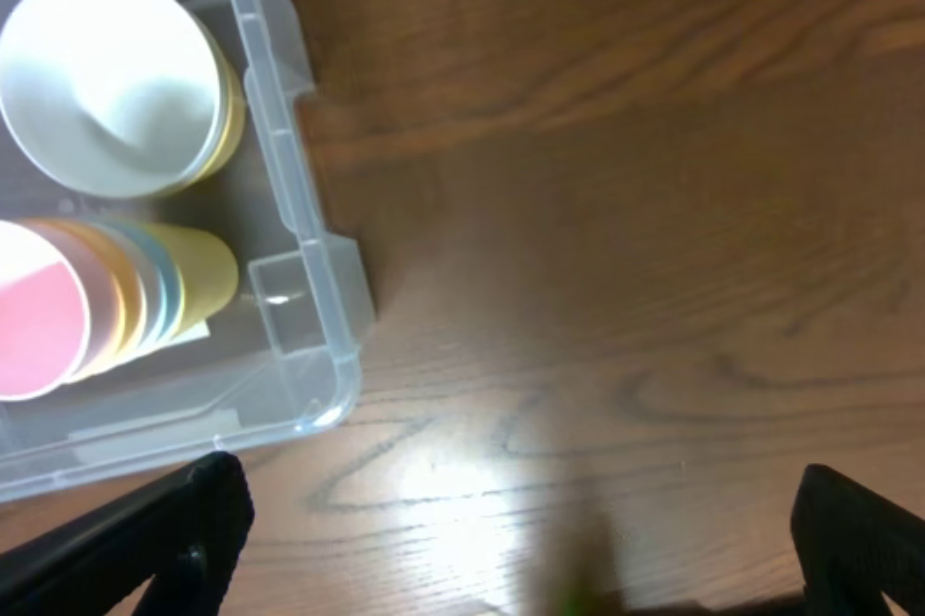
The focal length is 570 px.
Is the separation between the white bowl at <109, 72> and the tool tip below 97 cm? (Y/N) Y
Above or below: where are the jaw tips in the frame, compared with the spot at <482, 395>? below
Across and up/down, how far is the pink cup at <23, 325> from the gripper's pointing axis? left 20.8 cm, then down 3.9 cm
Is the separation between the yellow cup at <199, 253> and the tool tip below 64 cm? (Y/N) Y
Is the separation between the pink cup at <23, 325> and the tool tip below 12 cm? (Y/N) N
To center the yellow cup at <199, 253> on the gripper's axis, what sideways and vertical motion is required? left 18.8 cm, then down 4.5 cm
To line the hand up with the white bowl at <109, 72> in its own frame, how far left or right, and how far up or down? left 24.9 cm, then up 5.3 cm
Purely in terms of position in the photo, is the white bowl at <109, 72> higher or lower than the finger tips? higher
